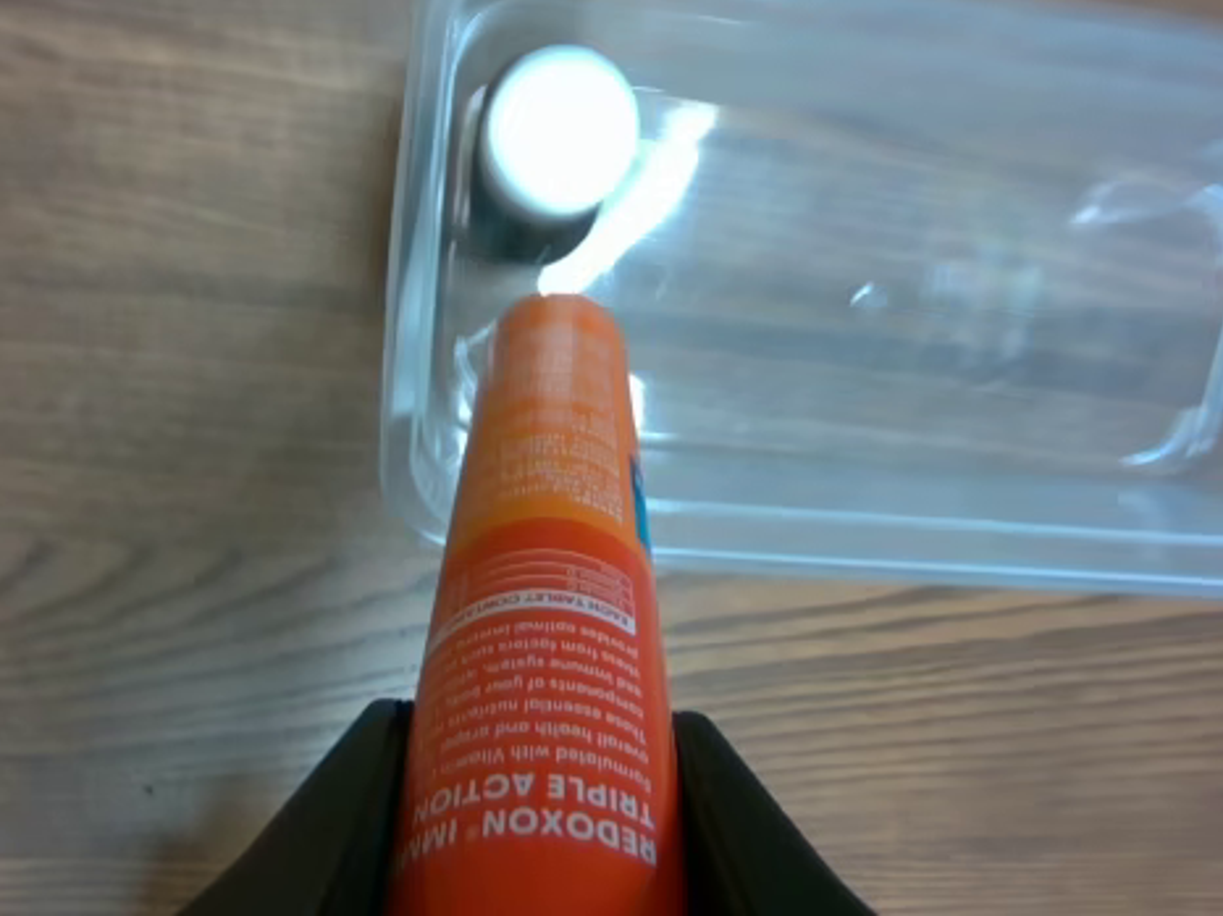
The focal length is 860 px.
**Question:** Which is the closer of the two, the white cap or the orange tube?
**Answer:** The orange tube

